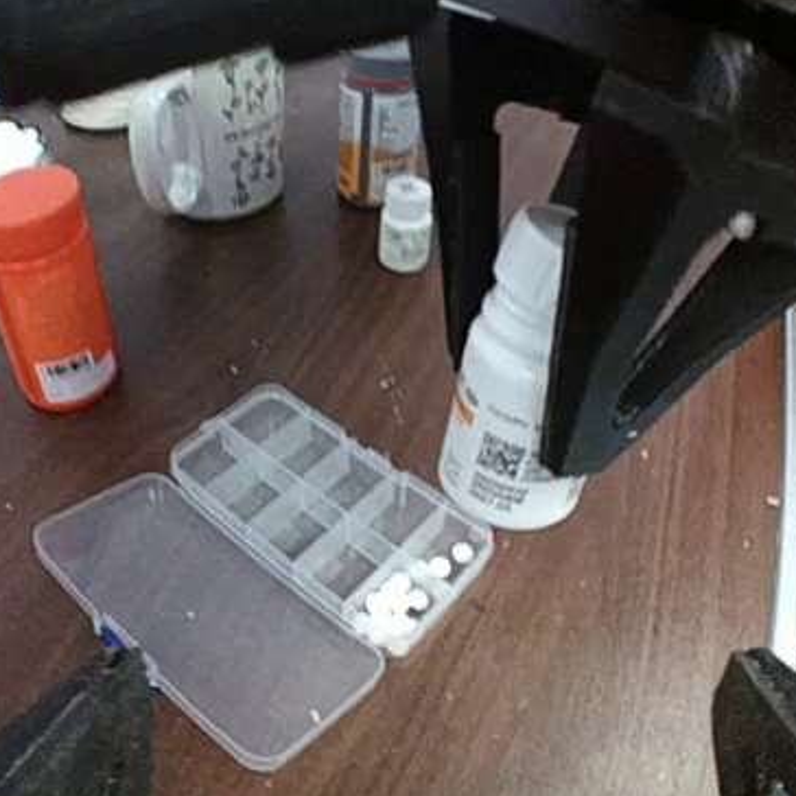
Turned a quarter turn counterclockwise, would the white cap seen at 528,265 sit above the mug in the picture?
yes

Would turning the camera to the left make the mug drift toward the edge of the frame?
no

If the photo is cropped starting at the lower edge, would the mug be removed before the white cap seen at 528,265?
no

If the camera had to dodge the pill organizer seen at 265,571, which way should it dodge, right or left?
right

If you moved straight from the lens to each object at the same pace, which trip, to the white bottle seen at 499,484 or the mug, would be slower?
the mug

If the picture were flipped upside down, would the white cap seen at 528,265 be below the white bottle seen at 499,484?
yes

